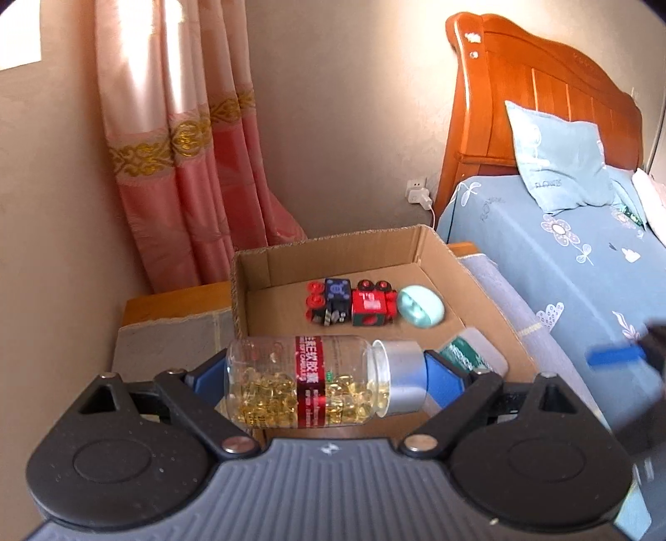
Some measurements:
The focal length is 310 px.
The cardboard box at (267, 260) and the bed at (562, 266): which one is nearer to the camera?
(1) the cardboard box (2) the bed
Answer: 1
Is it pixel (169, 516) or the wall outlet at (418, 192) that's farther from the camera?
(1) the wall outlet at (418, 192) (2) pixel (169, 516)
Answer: 1
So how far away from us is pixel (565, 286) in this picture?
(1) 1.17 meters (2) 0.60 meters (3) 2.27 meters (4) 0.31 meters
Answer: 2
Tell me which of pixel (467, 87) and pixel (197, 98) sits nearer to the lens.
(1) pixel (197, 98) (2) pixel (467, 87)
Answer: 1
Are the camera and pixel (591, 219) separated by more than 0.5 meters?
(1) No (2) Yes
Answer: 2
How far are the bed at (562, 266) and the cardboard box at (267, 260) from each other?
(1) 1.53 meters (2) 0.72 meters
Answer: 2
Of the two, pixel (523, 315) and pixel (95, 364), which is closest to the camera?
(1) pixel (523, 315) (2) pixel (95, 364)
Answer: 2
